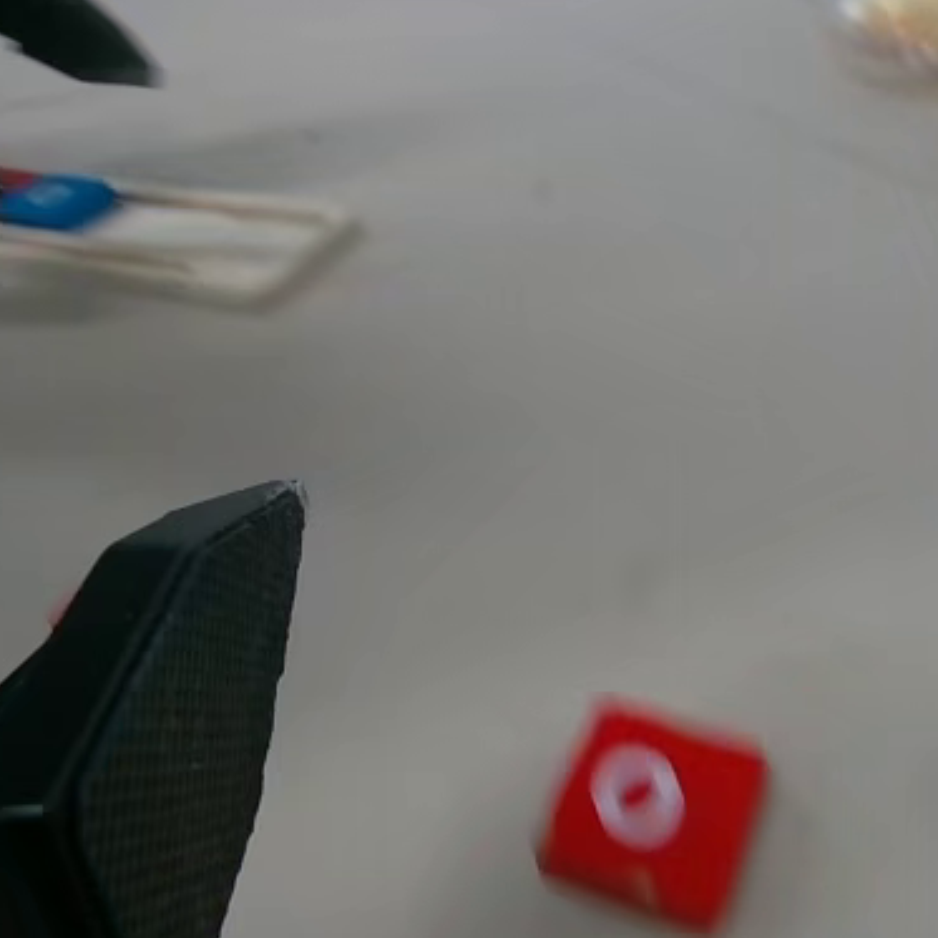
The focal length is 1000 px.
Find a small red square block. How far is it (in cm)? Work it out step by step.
Position in the image: (652, 823)
Endpoints: (567, 781), (747, 845)
Apparent size = √((747 - 567)² + (845 - 781)²) = 191 px
Actual size ≈ 2.9 cm
Distance from the camera = focal length · actual size / apparent size = 1000 · 2.9 / 191 = 15.2 cm
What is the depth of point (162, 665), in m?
0.07
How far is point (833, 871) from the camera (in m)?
0.14
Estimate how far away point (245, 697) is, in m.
0.08
